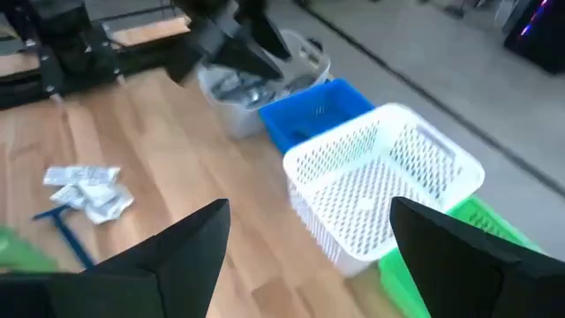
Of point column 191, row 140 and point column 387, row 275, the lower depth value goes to point column 387, row 275.
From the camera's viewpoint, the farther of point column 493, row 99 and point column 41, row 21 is point column 493, row 99.
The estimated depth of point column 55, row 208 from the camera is 0.35 metres.
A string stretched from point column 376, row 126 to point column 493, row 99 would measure 2.00 metres.
